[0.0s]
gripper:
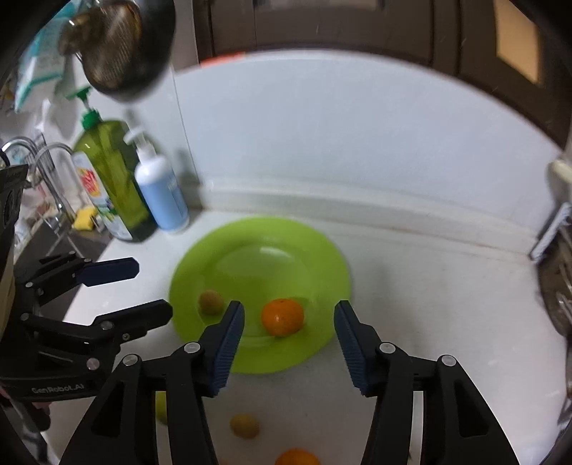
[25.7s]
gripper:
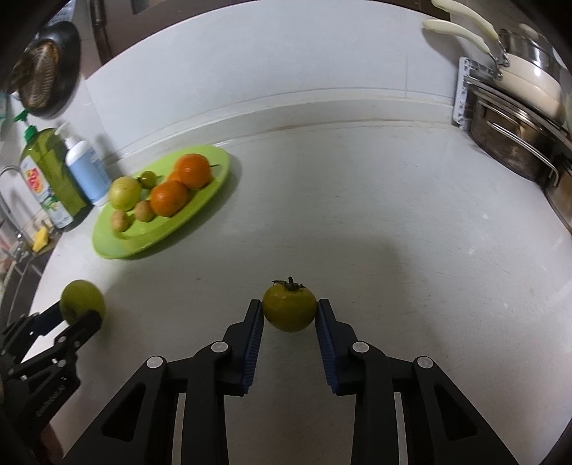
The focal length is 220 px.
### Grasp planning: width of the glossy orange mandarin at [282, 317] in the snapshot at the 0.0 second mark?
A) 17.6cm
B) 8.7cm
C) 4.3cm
C

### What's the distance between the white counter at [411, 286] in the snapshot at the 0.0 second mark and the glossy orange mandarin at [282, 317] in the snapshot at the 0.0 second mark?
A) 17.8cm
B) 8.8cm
A

